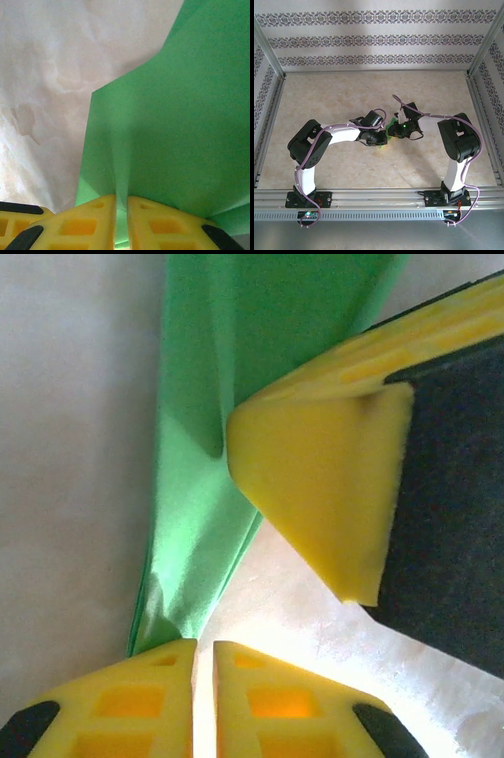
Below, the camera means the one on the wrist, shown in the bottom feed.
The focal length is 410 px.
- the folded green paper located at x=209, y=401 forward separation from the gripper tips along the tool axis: 1.4 cm
